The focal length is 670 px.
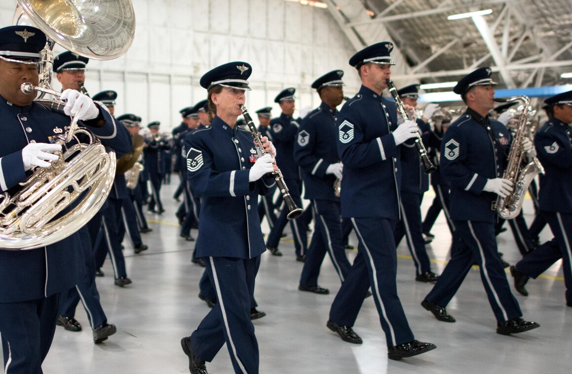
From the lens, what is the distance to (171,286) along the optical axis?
22.4 feet

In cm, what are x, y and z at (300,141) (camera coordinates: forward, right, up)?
(674, 14, 46)

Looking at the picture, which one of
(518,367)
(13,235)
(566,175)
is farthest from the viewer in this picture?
(566,175)

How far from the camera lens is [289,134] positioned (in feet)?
27.3

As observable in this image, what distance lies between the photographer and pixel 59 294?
288cm

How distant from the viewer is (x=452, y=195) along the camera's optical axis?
17.4 ft

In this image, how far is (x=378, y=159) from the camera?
4434 mm

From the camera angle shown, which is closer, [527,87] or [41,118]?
[41,118]

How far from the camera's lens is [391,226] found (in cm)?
461

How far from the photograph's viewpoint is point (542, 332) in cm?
539

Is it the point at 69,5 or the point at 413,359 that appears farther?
the point at 413,359

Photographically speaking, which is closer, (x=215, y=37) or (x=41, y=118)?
(x=41, y=118)

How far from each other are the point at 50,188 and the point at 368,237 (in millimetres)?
2452

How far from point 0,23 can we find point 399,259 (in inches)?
555

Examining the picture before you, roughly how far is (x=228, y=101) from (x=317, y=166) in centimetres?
278

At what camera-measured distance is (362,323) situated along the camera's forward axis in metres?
5.52

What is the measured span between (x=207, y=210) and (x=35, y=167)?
128 centimetres

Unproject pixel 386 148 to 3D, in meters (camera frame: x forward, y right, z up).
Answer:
(4.43, 0.65, 0.25)

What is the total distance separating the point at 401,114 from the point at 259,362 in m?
2.01

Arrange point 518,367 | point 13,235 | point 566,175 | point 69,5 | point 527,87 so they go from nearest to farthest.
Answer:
point 13,235
point 69,5
point 518,367
point 566,175
point 527,87

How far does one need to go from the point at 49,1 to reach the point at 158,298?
3.79 metres

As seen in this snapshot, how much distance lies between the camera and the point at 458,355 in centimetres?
476

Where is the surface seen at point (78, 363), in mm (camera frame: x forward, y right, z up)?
(4346, -1388, -1184)
